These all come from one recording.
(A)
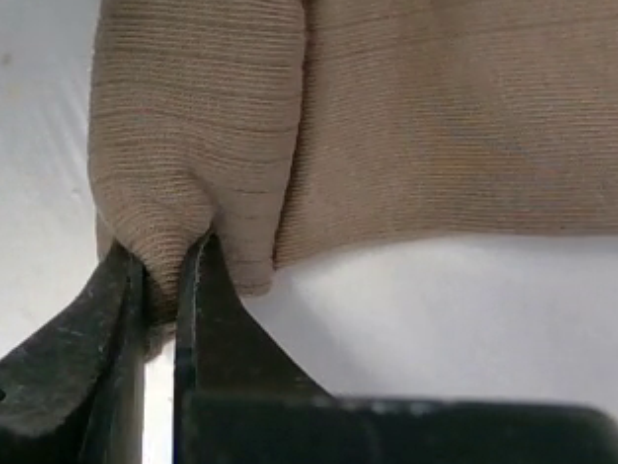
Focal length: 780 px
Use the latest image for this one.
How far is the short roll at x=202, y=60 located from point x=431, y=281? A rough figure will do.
0.06 meters
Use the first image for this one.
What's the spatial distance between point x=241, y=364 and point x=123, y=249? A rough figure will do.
0.05 meters
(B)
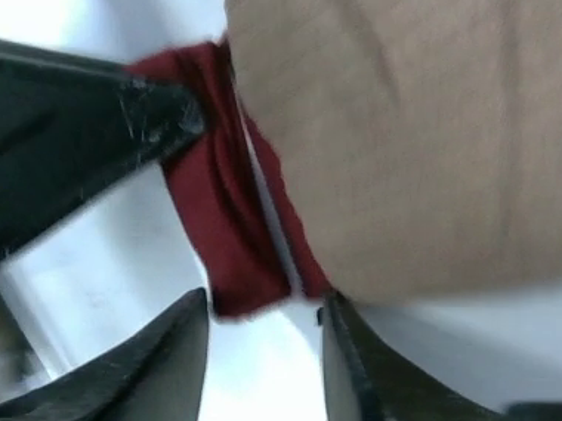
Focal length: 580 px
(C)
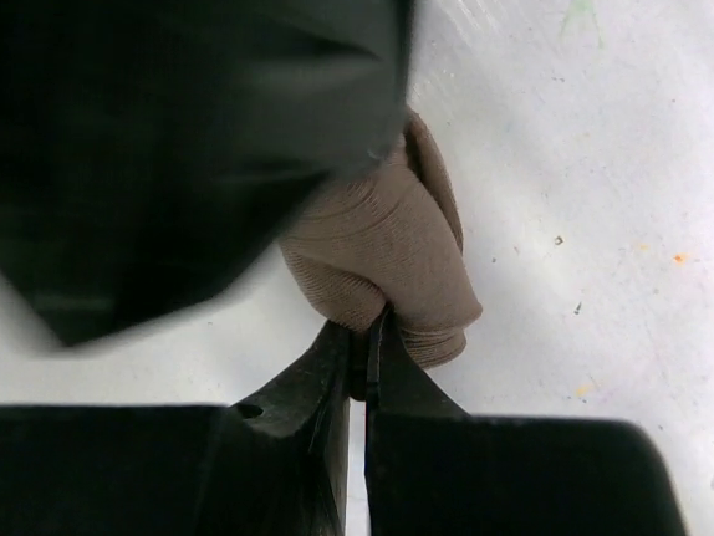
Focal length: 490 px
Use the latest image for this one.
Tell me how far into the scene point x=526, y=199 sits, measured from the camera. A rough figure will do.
0.16 meters
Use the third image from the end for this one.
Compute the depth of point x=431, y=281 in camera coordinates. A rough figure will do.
0.15 meters
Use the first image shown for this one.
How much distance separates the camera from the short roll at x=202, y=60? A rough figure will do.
0.13 meters
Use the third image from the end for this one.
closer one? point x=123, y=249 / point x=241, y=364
point x=241, y=364
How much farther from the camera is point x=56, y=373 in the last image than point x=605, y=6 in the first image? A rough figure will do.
0.05 meters
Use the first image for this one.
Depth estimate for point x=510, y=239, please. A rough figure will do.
0.15 meters
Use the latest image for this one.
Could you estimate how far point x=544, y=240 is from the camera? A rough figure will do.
0.16 meters
